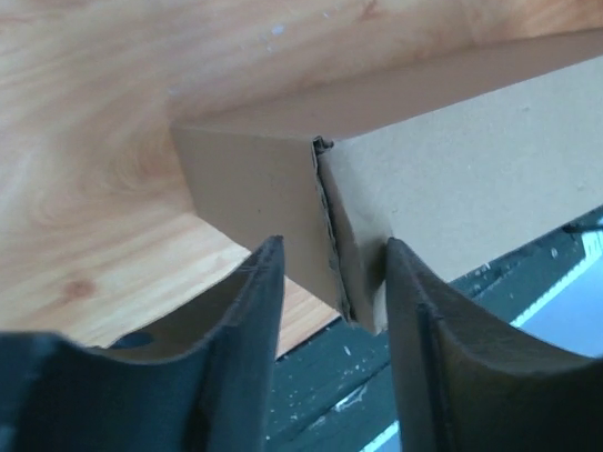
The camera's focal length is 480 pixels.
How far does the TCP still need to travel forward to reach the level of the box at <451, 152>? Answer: 33 mm
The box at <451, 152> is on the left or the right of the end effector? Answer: right
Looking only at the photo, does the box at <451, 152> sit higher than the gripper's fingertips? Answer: yes
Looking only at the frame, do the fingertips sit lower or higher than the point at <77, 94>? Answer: lower
